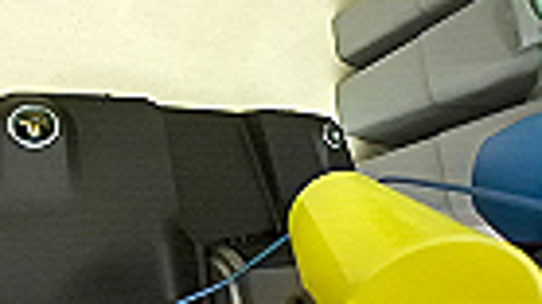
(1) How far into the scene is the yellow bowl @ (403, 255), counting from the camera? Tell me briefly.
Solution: Somewhere near 0.146 m.
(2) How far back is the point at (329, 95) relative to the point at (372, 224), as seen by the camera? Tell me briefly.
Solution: It's 0.882 m farther away.
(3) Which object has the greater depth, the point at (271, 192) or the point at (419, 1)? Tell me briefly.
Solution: Looks like the point at (419, 1).
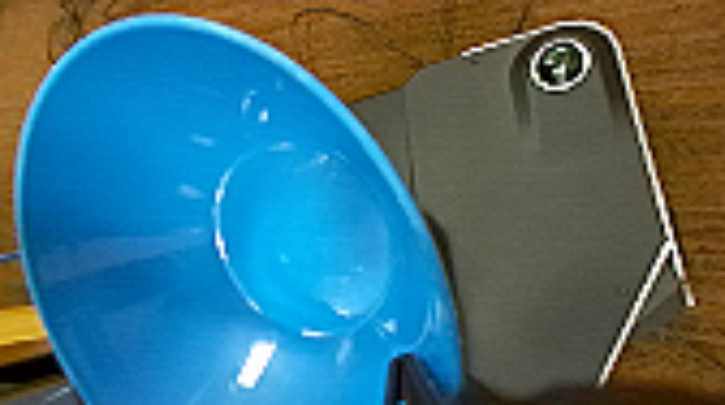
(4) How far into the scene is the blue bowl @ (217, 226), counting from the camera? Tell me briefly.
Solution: Somewhere near 0.172 m.
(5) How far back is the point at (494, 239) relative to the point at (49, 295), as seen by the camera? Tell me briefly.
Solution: It's 0.262 m farther away.
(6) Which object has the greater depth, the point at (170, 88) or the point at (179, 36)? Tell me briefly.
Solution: Looks like the point at (170, 88).
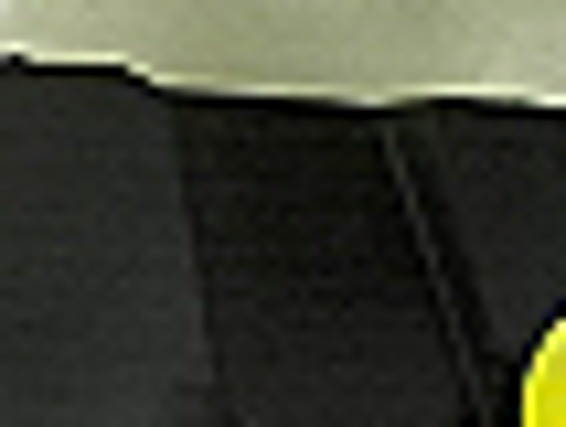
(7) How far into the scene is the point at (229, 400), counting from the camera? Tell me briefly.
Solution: Somewhere near 0.524 m.
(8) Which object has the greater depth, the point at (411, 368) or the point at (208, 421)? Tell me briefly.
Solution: Looks like the point at (411, 368).
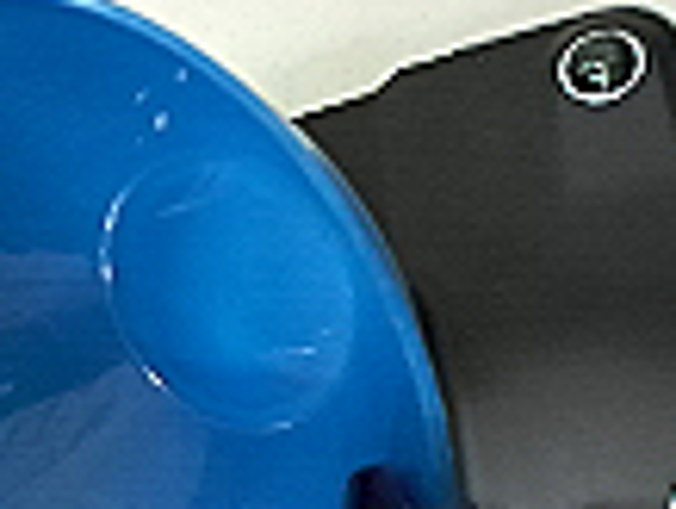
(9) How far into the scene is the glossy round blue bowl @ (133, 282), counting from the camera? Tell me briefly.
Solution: Somewhere near 0.189 m.
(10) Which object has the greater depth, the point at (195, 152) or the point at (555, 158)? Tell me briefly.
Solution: Looks like the point at (555, 158).
